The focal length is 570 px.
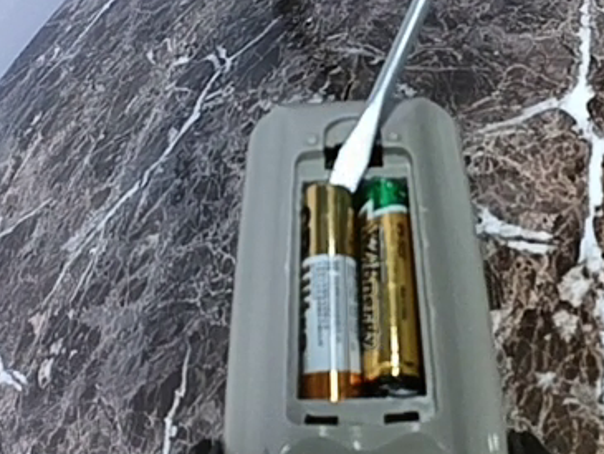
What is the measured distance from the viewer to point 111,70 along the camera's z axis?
16.86 inches

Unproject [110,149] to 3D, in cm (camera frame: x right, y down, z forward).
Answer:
(-12.8, -4.9, 36.1)

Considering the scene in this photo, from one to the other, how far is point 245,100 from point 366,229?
0.741 feet

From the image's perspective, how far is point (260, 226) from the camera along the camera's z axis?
0.372ft

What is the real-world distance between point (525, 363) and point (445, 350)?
0.317ft

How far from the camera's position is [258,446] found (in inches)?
3.46

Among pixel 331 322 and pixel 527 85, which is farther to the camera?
pixel 527 85

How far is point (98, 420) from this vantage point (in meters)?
0.245

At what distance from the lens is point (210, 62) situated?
0.359 metres

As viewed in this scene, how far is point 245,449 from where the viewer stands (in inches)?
3.50

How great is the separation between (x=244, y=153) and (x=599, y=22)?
0.624 ft

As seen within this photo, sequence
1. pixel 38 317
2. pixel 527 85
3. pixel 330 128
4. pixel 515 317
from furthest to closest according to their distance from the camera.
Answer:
pixel 38 317, pixel 527 85, pixel 515 317, pixel 330 128

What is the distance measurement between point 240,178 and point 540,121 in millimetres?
147

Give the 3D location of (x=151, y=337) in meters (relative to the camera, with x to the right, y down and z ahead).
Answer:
(-0.070, 0.052, 0.257)

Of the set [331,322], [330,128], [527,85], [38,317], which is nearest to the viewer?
[331,322]

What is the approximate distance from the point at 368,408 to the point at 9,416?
0.266 metres

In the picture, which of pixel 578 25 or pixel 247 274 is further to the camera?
pixel 578 25

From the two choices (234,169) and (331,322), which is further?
(234,169)

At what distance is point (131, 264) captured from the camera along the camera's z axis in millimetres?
290

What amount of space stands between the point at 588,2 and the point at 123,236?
273 mm

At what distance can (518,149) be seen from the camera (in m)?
0.216

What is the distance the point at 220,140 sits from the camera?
30.9 cm

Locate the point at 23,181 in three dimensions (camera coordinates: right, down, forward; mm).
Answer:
(-214, -30, 401)
